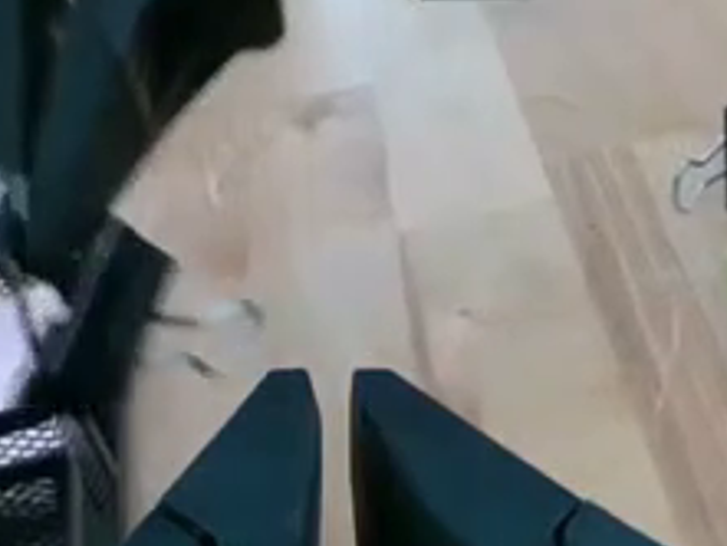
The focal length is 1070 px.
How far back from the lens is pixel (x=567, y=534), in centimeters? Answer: 7.2 centimeters.
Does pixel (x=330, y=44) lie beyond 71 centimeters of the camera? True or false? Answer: False.
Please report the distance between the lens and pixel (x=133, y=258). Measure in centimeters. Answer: 32.2 centimeters.
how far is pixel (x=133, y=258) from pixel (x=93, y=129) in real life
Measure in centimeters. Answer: 15.3 centimeters.
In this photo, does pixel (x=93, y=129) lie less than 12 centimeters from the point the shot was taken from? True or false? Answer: False.
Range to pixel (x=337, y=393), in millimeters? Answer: 277 millimeters.
